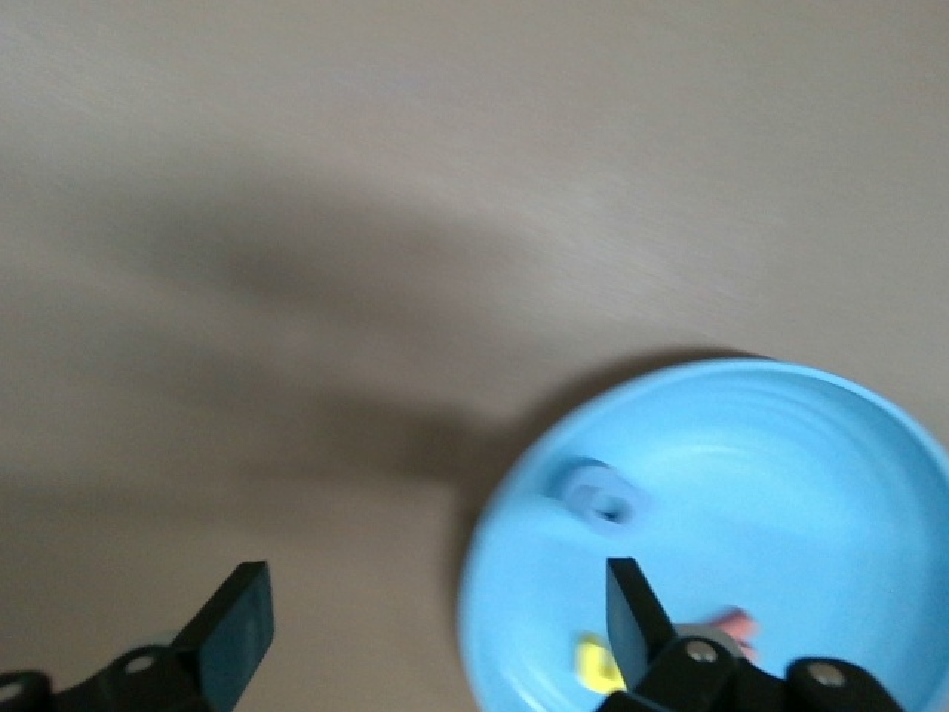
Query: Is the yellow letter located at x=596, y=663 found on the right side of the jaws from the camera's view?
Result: Yes.
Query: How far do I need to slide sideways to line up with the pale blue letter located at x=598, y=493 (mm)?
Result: 58 mm to the right.
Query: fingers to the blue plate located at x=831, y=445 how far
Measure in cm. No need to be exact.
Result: 16 cm.
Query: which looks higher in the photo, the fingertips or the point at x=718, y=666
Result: The fingertips.
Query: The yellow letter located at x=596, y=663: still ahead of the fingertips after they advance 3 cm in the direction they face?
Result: Yes.
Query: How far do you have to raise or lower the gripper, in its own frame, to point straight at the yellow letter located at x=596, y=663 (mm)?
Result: 74 mm down.
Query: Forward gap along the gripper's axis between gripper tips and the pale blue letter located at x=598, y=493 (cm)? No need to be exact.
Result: 6 cm.
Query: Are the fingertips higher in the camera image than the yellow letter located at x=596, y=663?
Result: Yes.
